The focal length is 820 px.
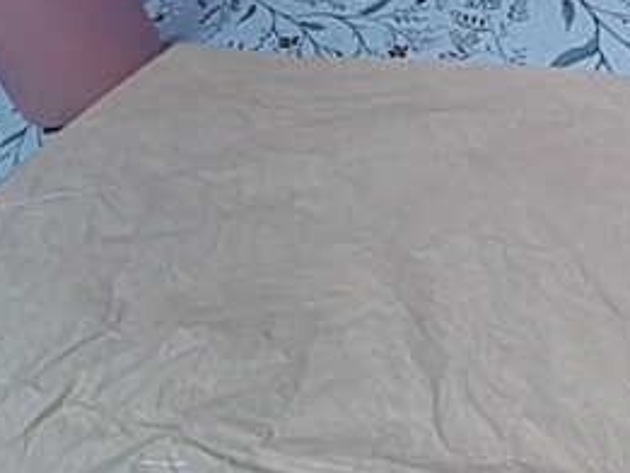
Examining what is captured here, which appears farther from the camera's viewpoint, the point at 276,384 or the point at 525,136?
the point at 525,136

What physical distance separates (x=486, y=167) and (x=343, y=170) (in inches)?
2.98

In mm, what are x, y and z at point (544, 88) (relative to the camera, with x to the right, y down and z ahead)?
(126, -83, 440)

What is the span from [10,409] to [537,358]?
24.7 centimetres

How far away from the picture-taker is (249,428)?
33.5 cm

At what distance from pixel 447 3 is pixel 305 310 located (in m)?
0.271

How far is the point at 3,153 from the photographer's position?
0.607 m

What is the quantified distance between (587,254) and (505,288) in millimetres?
40

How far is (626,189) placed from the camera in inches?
14.55

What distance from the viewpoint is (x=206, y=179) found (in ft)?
1.480

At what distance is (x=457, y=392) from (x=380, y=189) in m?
0.131

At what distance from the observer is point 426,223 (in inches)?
15.44

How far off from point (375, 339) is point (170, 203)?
0.152 meters

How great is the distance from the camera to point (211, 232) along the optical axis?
16.70 inches

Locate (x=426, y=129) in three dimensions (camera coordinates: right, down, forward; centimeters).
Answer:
(6.0, -5.8, 44.2)

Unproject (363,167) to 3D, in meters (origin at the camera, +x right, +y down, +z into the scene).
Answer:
(0.025, -0.036, 0.432)

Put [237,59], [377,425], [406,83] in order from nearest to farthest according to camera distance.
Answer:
[377,425] → [406,83] → [237,59]

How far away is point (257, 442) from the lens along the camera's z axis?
0.328 meters

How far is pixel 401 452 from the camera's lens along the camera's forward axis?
0.306 meters

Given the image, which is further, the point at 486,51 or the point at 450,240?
the point at 486,51

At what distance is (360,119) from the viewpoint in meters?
0.461

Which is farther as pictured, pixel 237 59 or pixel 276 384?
pixel 237 59

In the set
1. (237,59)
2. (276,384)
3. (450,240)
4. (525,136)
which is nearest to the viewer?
(276,384)
